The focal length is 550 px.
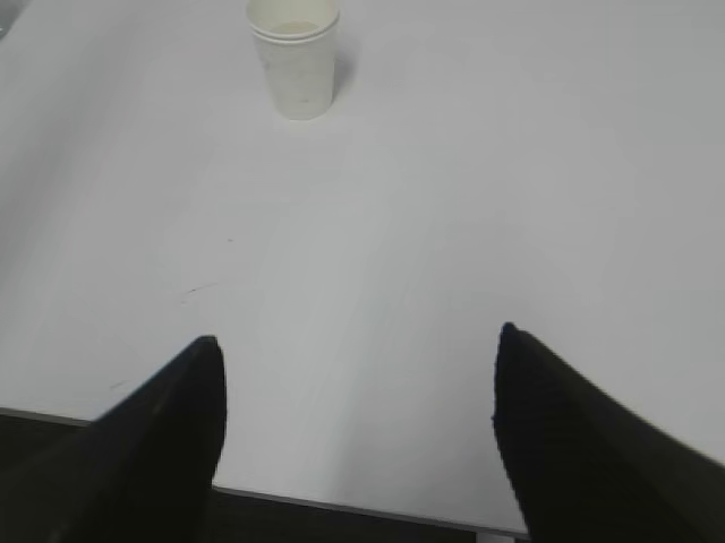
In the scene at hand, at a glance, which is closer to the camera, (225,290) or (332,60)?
(225,290)

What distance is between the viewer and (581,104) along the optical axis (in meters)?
0.484

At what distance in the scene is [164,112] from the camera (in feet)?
1.581

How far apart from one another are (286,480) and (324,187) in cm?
21.6

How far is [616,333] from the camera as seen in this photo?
14.05 inches

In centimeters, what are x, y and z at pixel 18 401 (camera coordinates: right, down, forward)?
(-20.6, 9.0, 33.4)

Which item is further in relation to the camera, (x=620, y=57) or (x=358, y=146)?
(x=620, y=57)

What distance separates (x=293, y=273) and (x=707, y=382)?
26.8 cm

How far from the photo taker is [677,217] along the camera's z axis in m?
0.411

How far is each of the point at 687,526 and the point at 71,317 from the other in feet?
1.246

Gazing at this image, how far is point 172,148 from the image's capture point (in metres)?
0.456

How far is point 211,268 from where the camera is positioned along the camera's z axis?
1.272ft

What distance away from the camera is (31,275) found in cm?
38.5

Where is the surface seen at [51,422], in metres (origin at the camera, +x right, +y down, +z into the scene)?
(-0.183, 0.100, 0.328)

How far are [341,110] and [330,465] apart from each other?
29.8cm

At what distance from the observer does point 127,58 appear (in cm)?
52.5

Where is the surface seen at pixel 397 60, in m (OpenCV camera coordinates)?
(0.030, -0.179, 0.524)

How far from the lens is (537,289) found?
0.376 metres

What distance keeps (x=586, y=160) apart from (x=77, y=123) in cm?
42.2

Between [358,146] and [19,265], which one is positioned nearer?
[19,265]

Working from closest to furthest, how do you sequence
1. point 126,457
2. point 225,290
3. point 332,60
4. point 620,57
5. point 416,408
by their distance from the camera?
point 126,457
point 416,408
point 225,290
point 332,60
point 620,57

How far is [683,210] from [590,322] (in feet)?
0.424

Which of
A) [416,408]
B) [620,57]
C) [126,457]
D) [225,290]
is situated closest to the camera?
[126,457]
